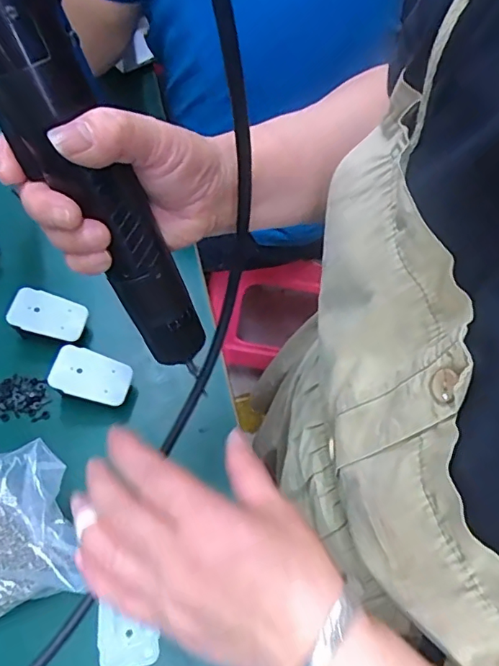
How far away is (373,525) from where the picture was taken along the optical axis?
0.778 ft

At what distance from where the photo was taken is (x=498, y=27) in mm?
198

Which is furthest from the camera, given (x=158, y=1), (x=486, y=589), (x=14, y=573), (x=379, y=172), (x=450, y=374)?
(x=158, y=1)

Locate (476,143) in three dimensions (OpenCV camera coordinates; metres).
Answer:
(0.088, -0.073, 0.200)

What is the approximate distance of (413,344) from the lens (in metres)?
0.232

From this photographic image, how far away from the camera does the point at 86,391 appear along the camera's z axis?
476mm

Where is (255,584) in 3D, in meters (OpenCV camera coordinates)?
(0.003, 0.107, 0.220)

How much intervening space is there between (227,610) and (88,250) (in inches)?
6.72

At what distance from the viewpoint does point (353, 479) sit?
0.818 ft

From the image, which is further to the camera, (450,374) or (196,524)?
(196,524)

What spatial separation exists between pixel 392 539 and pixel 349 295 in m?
0.114

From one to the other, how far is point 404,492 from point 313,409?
14.9 centimetres

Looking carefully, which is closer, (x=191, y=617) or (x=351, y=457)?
(x=191, y=617)

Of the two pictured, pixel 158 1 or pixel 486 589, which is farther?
pixel 158 1

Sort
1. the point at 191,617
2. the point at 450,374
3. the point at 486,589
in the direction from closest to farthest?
the point at 486,589, the point at 450,374, the point at 191,617

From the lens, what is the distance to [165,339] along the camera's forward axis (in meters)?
0.286

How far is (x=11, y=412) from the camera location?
0.493 meters

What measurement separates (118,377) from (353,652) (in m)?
0.337

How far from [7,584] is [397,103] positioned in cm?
39.6

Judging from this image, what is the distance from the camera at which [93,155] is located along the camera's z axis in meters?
0.208

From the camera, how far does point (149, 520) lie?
23.5 centimetres

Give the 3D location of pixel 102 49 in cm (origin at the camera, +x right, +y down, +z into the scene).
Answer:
(-16.3, -31.5, 57.8)

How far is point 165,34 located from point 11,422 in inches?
18.68
